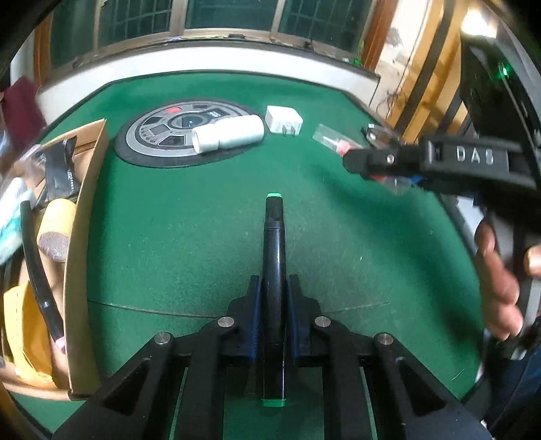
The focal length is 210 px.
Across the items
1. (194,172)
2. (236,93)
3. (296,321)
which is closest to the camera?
(296,321)

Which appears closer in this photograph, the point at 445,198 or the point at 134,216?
the point at 134,216

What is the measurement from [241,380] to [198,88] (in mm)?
525

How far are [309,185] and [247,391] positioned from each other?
0.20m

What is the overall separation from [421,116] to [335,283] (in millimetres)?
1655

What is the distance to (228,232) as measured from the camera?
0.17m

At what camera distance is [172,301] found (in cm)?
12.4

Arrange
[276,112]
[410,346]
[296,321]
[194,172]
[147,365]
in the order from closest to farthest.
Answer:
[147,365] < [296,321] < [410,346] < [194,172] < [276,112]

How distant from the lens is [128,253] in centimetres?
13.5

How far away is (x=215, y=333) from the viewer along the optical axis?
0.07 metres

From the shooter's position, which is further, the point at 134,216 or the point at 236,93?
the point at 236,93

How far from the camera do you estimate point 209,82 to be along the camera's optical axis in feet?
1.38

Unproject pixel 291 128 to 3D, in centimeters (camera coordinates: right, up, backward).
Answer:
(2.9, 14.5, -27.3)

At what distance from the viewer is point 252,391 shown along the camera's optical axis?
0.10 metres

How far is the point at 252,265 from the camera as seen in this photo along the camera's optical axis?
0.15m

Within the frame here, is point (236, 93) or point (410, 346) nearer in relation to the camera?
point (410, 346)

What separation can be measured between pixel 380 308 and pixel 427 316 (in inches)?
2.53

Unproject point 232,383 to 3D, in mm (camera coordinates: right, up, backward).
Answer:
(-24, -94, -99)

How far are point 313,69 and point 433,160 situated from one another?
134.2 cm

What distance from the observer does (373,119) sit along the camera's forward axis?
446mm

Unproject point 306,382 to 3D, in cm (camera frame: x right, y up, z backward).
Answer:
(2.2, -9.9, -10.6)

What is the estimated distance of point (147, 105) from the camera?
30.1 cm

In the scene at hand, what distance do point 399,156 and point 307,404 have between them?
0.542 feet
